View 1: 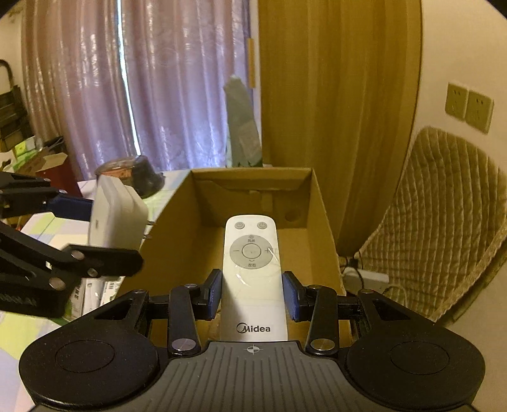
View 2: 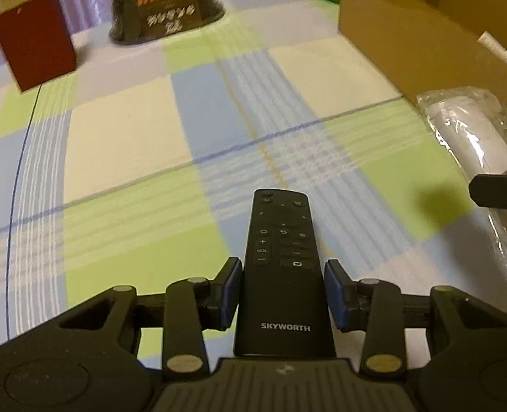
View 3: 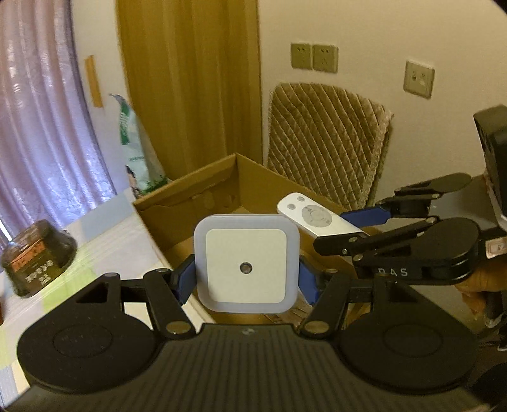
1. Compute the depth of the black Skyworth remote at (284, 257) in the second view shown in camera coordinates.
6.4 in.
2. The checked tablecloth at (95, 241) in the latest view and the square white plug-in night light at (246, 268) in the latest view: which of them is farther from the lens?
The checked tablecloth.
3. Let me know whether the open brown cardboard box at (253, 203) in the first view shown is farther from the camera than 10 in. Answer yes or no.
Yes.
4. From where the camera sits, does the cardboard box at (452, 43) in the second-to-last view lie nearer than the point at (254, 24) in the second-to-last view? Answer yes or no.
Yes.
